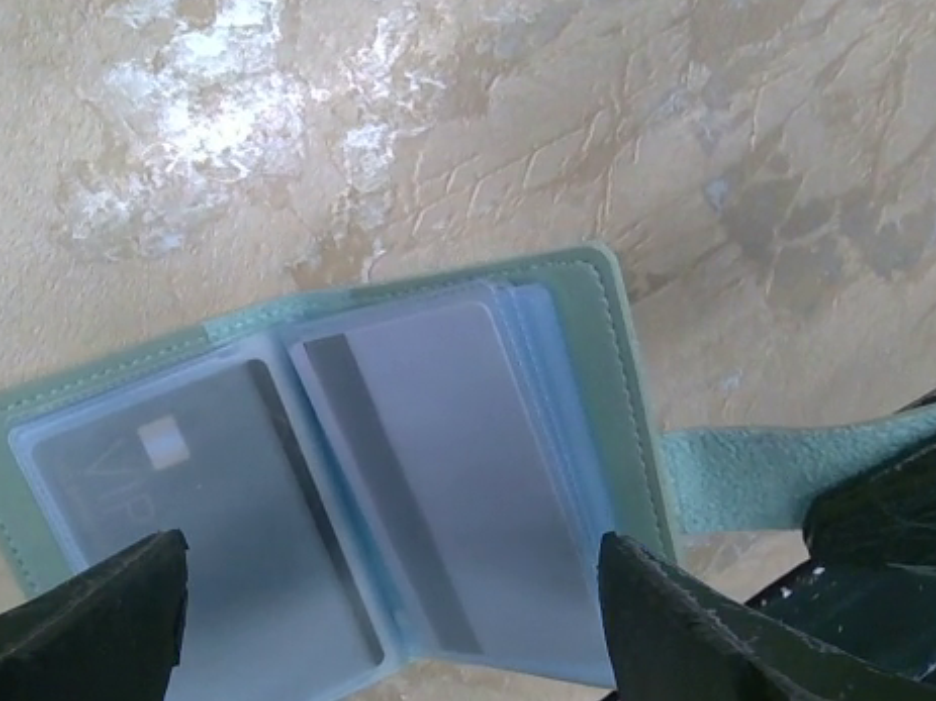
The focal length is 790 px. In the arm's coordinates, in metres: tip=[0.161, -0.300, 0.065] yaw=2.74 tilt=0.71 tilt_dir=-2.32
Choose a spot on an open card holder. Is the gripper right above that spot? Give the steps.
Open card holder: pixel (304, 459)
Going straight down, the gripper lands at: (339, 483)
Error right in the image ~ -0.009 m
Error up in the image ~ 0.007 m
Image right, in the arm's axes = (cos(yaw), sin(yaw)) = (cos(2.74), sin(2.74)) = (-0.920, 0.391)
Image up, in the arm's axes = (-sin(yaw), cos(yaw)) = (-0.391, -0.920)
Move = error right * image right + error up * image up = -0.009 * (-0.920, 0.391) + 0.007 * (-0.391, -0.920) = (0.006, -0.010) m
Target = tip + move = (0.161, -0.300) + (0.006, -0.010) = (0.167, -0.310) m
Distance to move = sqrt(0.006**2 + (-0.010)**2) = 0.012 m
Lined up (within 0.02 m)? 0.012 < 0.02, so yes
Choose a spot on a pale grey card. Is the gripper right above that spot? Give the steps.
Pale grey card: pixel (209, 536)
Going straight down, the gripper lands at: (339, 483)
Error right in the image ~ -0.032 m
Error up in the image ~ -0.011 m
Image right, in the arm's axes = (cos(yaw), sin(yaw)) = (cos(2.74), sin(2.74)) = (-0.920, 0.391)
Image up, in the arm's axes = (-sin(yaw), cos(yaw)) = (-0.391, -0.920)
Move = error right * image right + error up * image up = -0.032 * (-0.920, 0.391) + (-0.011) * (-0.391, -0.920) = (0.034, -0.002) m
Target = tip + move = (0.161, -0.300) + (0.034, -0.002) = (0.195, -0.302) m
Distance to move = sqrt(0.034**2 + (-0.002)**2) = 0.034 m
Lined up (within 0.02 m)? 0.034 >= 0.02, so no
